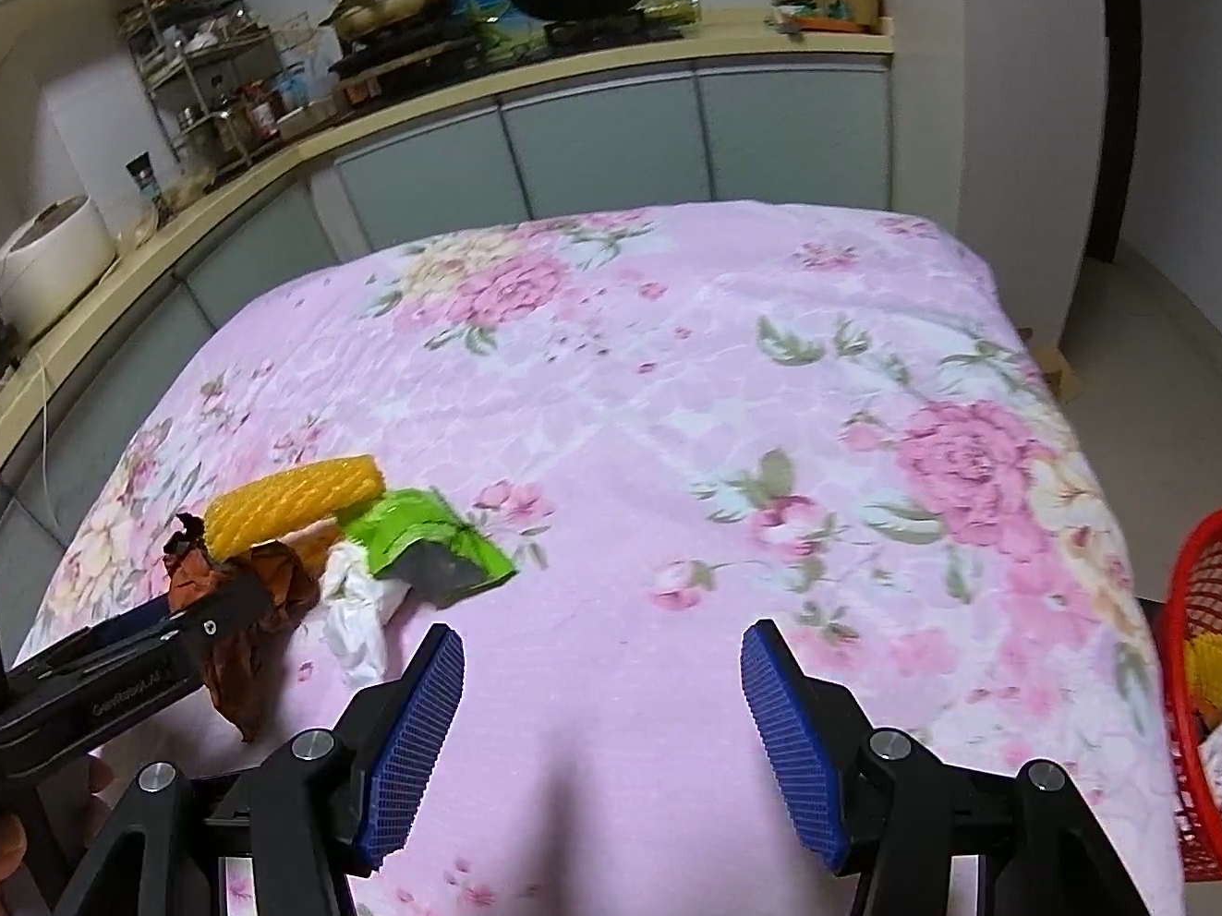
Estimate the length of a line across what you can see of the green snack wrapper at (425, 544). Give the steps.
Physical span ≈ 3.3 cm
Edge pixels: (396, 578), (454, 512)
Span in the image = √((454 − 396)² + (578 − 512)²) = 88 px
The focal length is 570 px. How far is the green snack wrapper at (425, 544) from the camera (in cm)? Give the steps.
Distance = focal length × physical span ÷ span in the image = 570 × 3.3 ÷ 88 = 21.4 cm
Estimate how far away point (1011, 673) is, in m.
0.142
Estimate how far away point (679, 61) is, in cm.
78.2
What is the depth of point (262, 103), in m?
0.983
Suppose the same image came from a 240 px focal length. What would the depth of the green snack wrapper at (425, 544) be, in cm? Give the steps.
Distance = focal length × physical span ÷ span in the image = 240 × 3.3 ÷ 88 = 9.0 cm
